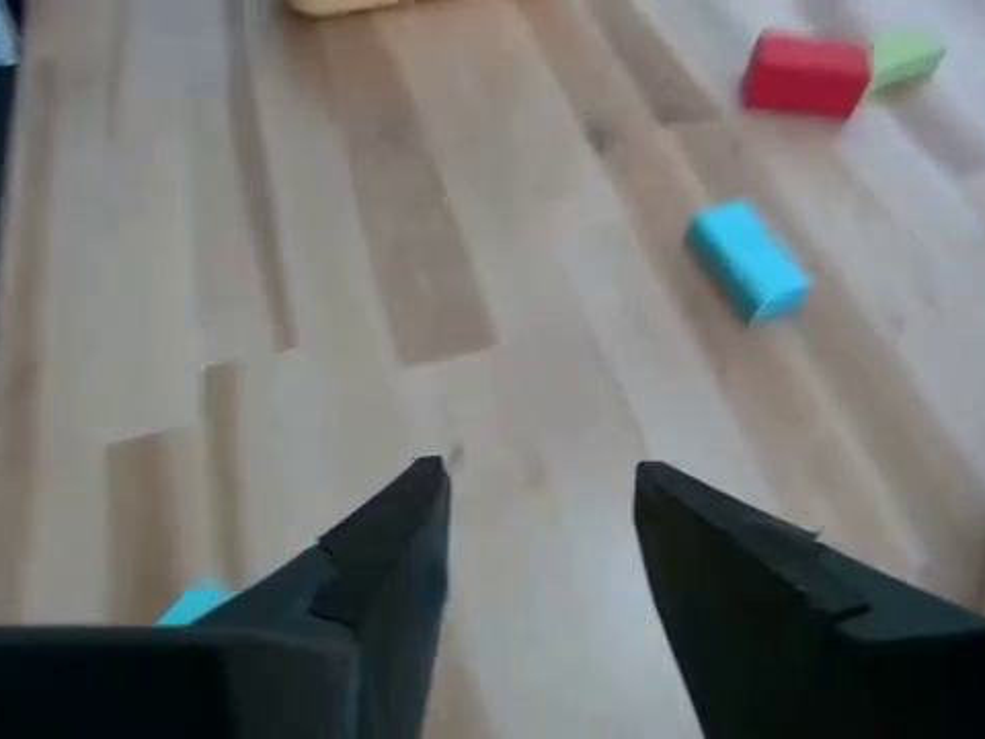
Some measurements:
Please estimate how far the small cyan block seen at (752, 263) lies ahead of the gripper tips along its pointing axis. Give it in cm. Digits only.
21.6
State the up/down offset of the green block seen at (905, 52) from the gripper's pointing line in the end effector's frame. Give it in cm. Digits only. Count down as positive.
-9.7
Estimate the left/right move needed to align the gripper with the small cyan block seen at (752, 263). Give it in cm. Digits only. Positive means right.
11.3
From the wrist camera, does the green block seen at (905, 52) show up left or right of the gripper?
right
